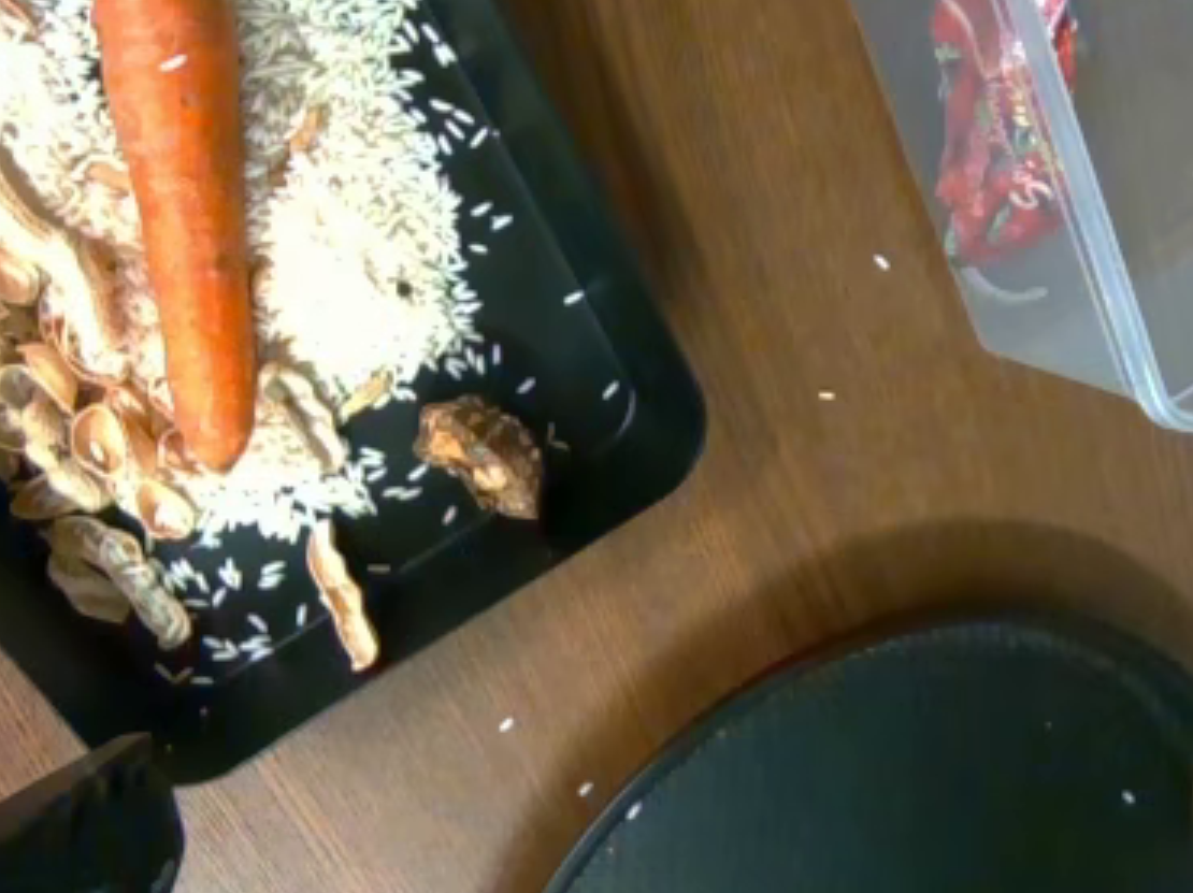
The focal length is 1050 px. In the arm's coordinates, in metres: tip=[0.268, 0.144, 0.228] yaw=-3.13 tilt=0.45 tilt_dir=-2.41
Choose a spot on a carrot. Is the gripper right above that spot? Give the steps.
Carrot: pixel (162, 8)
Going straight down, the gripper lands at: (419, 406)
Error right in the picture ≈ -0.060 m
Error up in the picture ≈ 0.103 m
Picture right, in the arm's axes = (cos(yaw), sin(yaw)) = (cos(-3.13), sin(-3.13)) = (-1.000, -0.012)
Picture up, in the arm's axes = (-sin(yaw), cos(yaw)) = (0.012, -1.000)
Move = error right · picture right + error up · picture up = -0.060 · (-1.000, -0.012) + 0.103 · (0.012, -1.000) = (0.061, -0.102) m
Goal = tip + move = (0.268, 0.144) + (0.061, -0.102) = (0.329, 0.042) m
Length of the move = √(0.061² + (-0.102)²) = 0.119 m
Lined up (within 0.02 m)? 0.119 ≥ 0.02, so no
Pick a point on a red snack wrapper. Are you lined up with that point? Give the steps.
Red snack wrapper: pixel (994, 188)
Going straight down, the gripper lands at: (419, 406)
Error right in the picture ≈ 0.165 m
Error up in the picture ≈ 0.066 m
Picture right, in the arm's axes = (cos(yaw), sin(yaw)) = (cos(-3.13), sin(-3.13)) = (-1.000, -0.012)
Picture up, in the arm's axes = (-sin(yaw), cos(yaw)) = (0.012, -1.000)
Move = error right · picture right + error up · picture up = 0.165 · (-1.000, -0.012) + 0.066 · (0.012, -1.000) = (-0.164, -0.068) m
Goal = tip + move = (0.268, 0.144) + (-0.164, -0.068) = (0.104, 0.076) m
Length of the move = √((-0.164)² + (-0.068)²) = 0.178 m
Lined up (within 0.02 m)? 0.178 ≥ 0.02, so no
